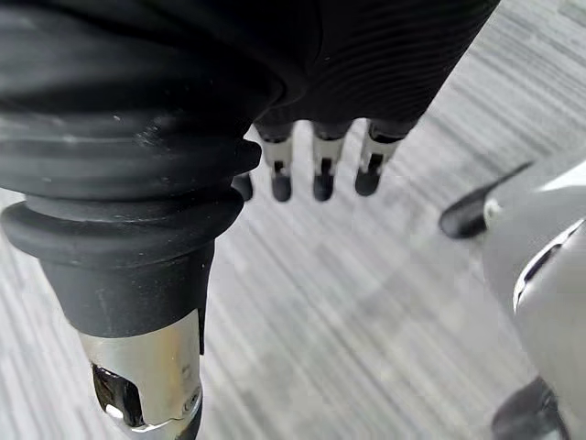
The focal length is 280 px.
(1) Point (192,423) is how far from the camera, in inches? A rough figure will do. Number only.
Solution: 4
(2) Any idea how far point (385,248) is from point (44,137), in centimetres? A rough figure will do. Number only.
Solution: 55
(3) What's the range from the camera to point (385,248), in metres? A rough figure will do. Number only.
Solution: 0.54
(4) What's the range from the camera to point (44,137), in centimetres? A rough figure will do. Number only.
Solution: 4
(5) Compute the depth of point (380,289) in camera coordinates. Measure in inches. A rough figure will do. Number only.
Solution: 21
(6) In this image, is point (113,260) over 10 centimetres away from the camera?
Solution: nope
